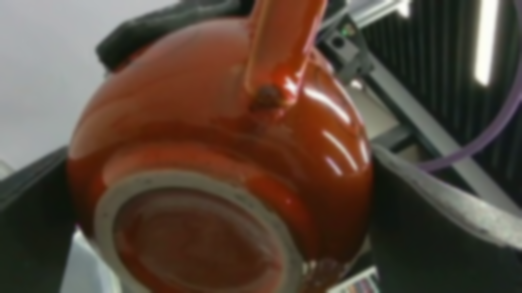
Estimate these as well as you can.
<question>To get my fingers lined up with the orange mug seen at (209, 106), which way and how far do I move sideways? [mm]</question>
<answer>Left 2 mm.</answer>
